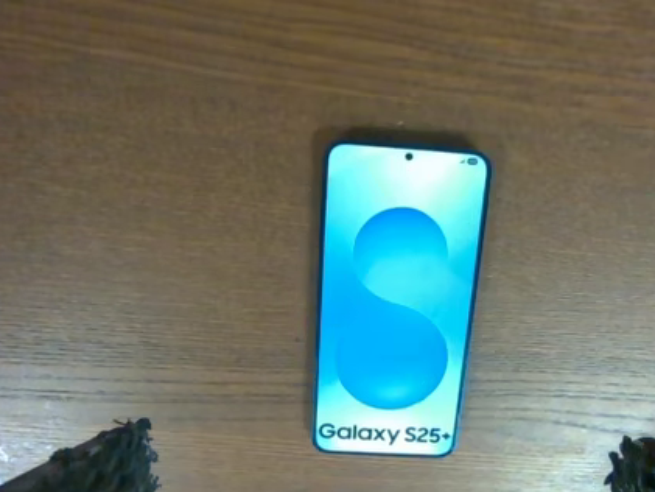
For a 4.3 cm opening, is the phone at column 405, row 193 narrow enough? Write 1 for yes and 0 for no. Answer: 0
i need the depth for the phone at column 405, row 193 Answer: 22.8 cm
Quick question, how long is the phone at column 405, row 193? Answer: 15.6 cm
